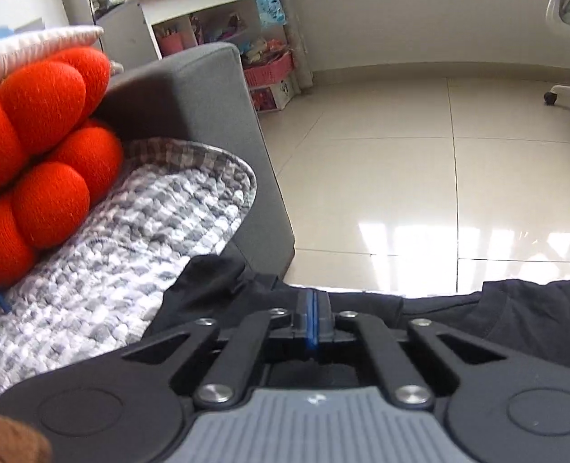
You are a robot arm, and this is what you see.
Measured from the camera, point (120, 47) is 89.7cm away.
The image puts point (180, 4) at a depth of 91.3cm.
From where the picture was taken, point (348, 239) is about 83.6cm away.
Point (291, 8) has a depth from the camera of 148.8cm.
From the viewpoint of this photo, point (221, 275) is 23.4cm away.
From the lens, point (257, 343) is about 7.9cm away.
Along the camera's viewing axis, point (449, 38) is 140.2cm out.
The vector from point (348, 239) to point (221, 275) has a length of 63.5cm.
